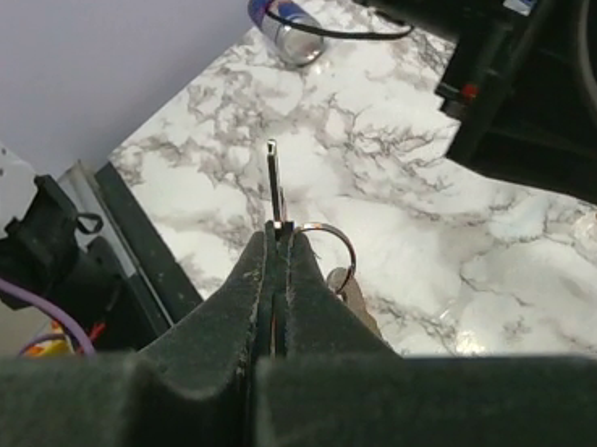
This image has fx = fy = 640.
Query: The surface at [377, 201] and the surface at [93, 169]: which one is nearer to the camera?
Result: surface at [377, 201]
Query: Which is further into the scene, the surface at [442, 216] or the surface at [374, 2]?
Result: surface at [442, 216]
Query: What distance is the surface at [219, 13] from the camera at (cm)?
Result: 82
